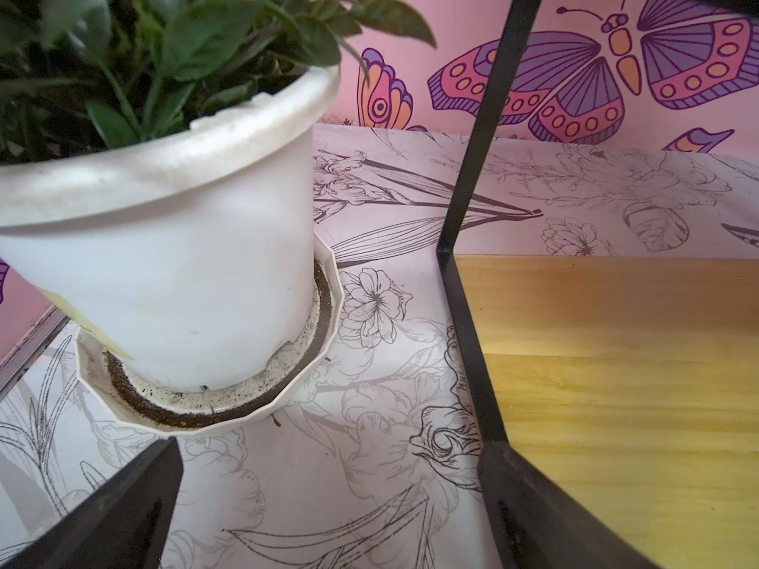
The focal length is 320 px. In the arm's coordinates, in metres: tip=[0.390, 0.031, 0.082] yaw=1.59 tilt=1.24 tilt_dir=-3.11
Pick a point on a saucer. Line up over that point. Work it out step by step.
Saucer: at (208, 423)
Where the gripper would land: (335, 513)
Offset right in the picture ~ -0.067 m
Offset up in the picture ~ 0.037 m
Picture right, in the arm's axes = (cos(yaw), sin(yaw)) = (cos(1.59), sin(1.59)) = (-0.019, 1.000)
Picture up, in the arm's axes = (-sin(yaw), cos(yaw)) = (-1.000, -0.019)
Move = offset right * picture right + offset up * picture up = -0.067 * (-0.019, 1.000) + 0.037 * (-1.000, -0.019) = (-0.036, -0.068) m
New position = tip + move = (0.390, 0.031) + (-0.036, -0.068) = (0.354, -0.037) m
Distance to move = sqrt((-0.036)**2 + (-0.068)**2) = 0.077 m
Lined up before moving (within 0.02 m)? 0.077 >= 0.02, so no
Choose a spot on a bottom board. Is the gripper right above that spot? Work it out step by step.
Bottom board: at (630, 394)
Where the gripper would land: (335, 513)
Offset right in the picture ~ 0.157 m
Offset up in the picture ~ 0.047 m
Picture right, in the arm's axes = (cos(yaw), sin(yaw)) = (cos(1.59), sin(1.59)) = (-0.019, 1.000)
Picture up, in the arm's axes = (-sin(yaw), cos(yaw)) = (-1.000, -0.019)
Move = offset right * picture right + offset up * picture up = 0.157 * (-0.019, 1.000) + 0.047 * (-1.000, -0.019) = (-0.050, 0.156) m
New position = tip + move = (0.390, 0.031) + (-0.050, 0.156) = (0.340, 0.187) m
Distance to move = sqrt((-0.050)**2 + 0.156**2) = 0.164 m
Lined up (within 0.02 m)? 0.164 >= 0.02, so no
